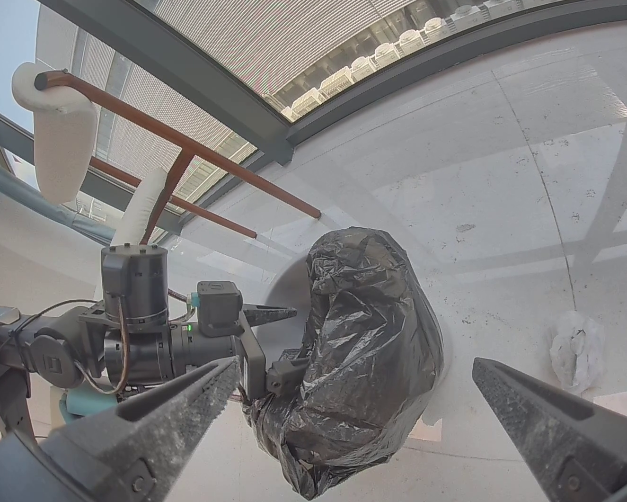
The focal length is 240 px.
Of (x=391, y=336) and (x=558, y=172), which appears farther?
(x=558, y=172)

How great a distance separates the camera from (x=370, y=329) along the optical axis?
0.658 feet

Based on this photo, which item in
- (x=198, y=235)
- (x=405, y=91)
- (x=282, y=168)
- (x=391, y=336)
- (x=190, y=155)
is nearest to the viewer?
(x=391, y=336)

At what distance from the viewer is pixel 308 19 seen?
0.59 meters

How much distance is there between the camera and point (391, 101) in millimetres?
705

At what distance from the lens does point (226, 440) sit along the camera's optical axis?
66.7 centimetres

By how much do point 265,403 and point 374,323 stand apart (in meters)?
0.14

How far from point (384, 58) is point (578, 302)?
34.39 inches

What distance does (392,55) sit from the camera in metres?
0.65

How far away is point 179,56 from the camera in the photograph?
0.65 m

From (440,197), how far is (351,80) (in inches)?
24.21

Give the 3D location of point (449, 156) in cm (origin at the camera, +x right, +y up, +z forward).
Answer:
(30.8, 22.1, 48.5)

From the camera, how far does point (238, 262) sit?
3.219ft

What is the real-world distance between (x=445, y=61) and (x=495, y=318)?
0.75 meters

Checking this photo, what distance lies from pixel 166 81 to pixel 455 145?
928 mm

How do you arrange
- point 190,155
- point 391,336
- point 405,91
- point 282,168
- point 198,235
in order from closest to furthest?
point 391,336, point 190,155, point 405,91, point 282,168, point 198,235

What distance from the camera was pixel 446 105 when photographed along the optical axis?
53.9 cm

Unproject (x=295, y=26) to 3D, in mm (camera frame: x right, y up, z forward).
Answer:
(-90, 715, 617)

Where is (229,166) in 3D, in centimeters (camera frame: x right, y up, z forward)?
(-18.9, 18.3, 52.3)

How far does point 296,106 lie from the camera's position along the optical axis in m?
0.93

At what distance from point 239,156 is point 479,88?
3.653ft

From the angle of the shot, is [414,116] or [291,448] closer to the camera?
[291,448]

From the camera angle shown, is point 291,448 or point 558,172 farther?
point 558,172
